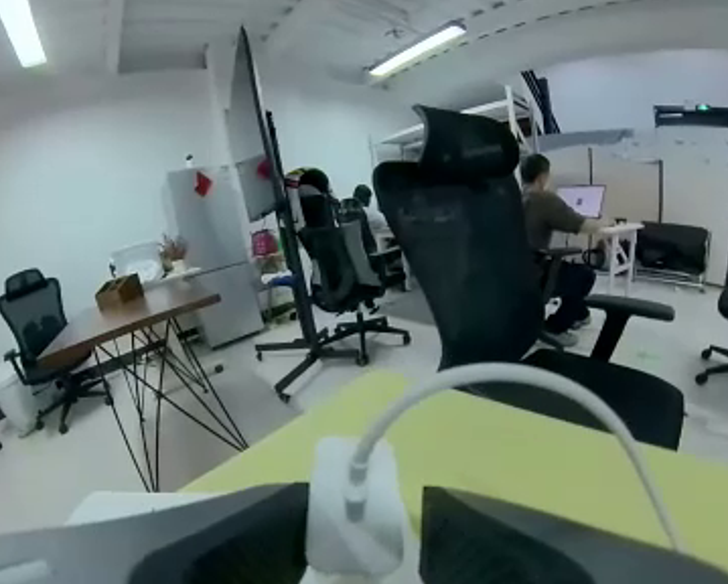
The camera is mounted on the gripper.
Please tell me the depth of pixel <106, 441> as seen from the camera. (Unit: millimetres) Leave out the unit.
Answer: 1366
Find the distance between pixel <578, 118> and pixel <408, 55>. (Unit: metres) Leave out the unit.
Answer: 3.350
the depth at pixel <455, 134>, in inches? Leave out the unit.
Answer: 24.1
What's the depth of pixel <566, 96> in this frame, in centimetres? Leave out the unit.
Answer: 415.2
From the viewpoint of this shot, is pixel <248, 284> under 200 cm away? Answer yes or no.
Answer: no
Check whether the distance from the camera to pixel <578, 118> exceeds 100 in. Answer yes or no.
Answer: yes
